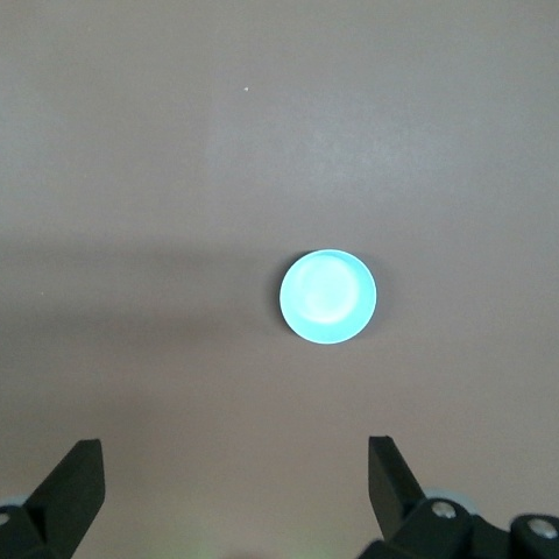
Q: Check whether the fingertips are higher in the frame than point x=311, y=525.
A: yes
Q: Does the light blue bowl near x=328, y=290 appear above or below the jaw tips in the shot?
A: above
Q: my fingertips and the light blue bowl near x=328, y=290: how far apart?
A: 43.6 centimeters
